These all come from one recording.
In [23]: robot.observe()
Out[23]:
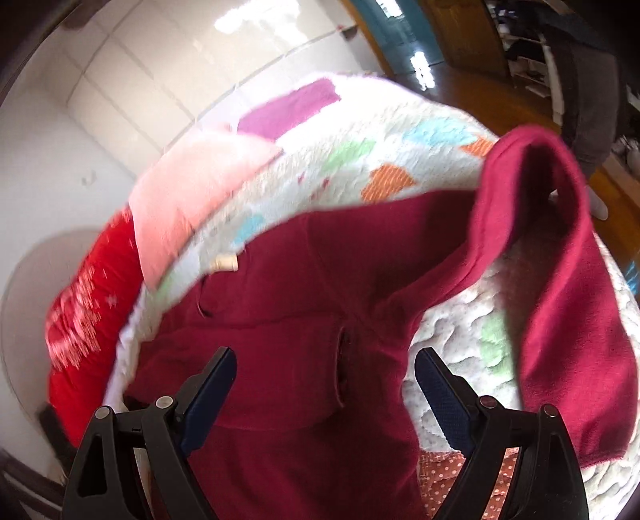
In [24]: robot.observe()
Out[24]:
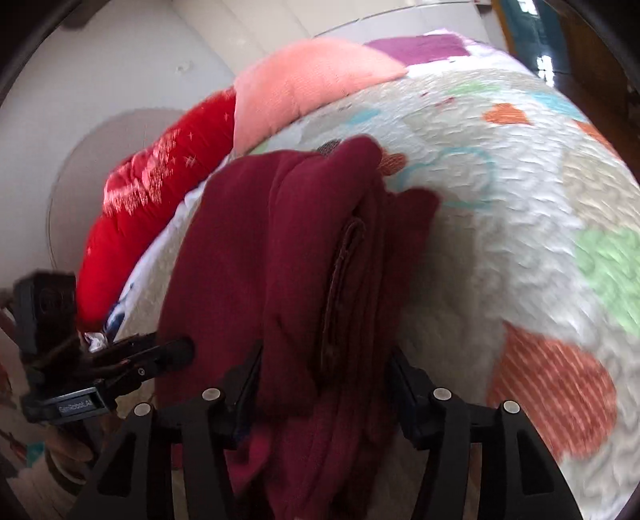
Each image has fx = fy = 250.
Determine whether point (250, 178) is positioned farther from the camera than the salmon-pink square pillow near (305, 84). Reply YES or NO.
NO
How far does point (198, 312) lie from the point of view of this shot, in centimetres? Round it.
14 centimeters
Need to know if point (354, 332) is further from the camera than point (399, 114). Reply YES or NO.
NO
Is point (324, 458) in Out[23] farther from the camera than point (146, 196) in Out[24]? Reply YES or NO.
NO
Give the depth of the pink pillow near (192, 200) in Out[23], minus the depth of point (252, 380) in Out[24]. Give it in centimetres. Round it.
34 centimeters
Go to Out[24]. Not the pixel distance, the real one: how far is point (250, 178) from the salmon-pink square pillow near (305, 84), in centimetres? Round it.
39 centimeters
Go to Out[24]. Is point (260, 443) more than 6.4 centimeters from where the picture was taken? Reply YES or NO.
YES
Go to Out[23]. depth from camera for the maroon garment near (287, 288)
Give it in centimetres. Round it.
23 centimeters
